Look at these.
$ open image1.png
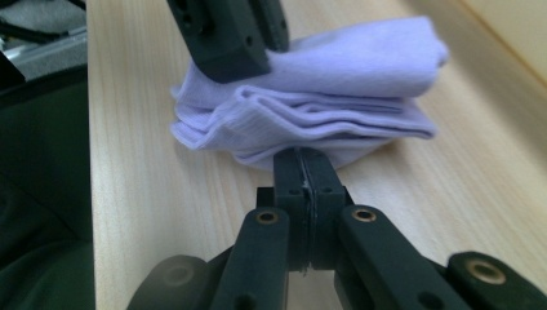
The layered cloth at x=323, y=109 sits 8.7 cm from the camera.
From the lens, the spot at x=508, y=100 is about 12.4 cm away.
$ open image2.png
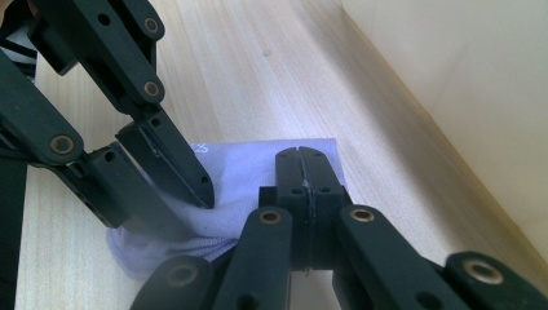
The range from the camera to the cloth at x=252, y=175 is 10.0 cm.
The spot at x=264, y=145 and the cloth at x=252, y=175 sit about 1.7 cm from each other.
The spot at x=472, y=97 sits 10.5 cm from the camera.
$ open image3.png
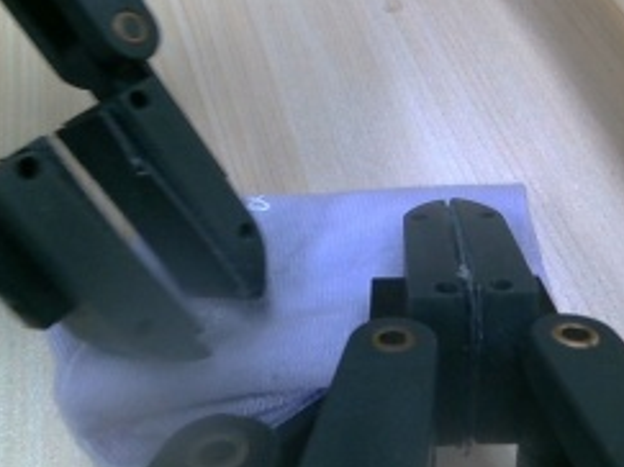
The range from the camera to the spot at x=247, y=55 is 17.5 cm.
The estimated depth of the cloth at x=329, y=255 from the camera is 9.8 cm.
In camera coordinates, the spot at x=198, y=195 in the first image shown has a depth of 11.9 cm.
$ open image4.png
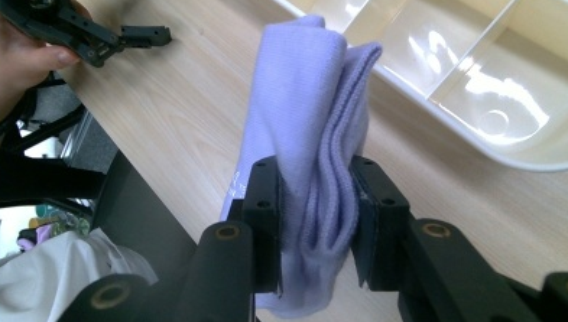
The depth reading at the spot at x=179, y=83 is 29.0 cm.
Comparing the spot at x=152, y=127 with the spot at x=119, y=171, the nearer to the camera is the spot at x=152, y=127.
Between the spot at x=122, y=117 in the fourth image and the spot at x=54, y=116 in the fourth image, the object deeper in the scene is the spot at x=54, y=116 in the fourth image.
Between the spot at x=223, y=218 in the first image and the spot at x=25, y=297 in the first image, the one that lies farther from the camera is the spot at x=25, y=297 in the first image.
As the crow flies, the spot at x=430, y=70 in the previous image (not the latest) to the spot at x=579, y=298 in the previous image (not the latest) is 7.7 cm.
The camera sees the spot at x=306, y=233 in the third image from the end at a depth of 7.2 cm.
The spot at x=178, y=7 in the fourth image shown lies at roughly 29.2 cm from the camera.
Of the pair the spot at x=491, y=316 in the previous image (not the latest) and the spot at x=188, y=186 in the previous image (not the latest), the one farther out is the spot at x=188, y=186 in the previous image (not the latest).
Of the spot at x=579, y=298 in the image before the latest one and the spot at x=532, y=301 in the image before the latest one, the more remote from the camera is the spot at x=579, y=298 in the image before the latest one.
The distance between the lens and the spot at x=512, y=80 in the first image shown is 12.8 cm.
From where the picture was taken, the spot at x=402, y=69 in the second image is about 14.4 cm away.
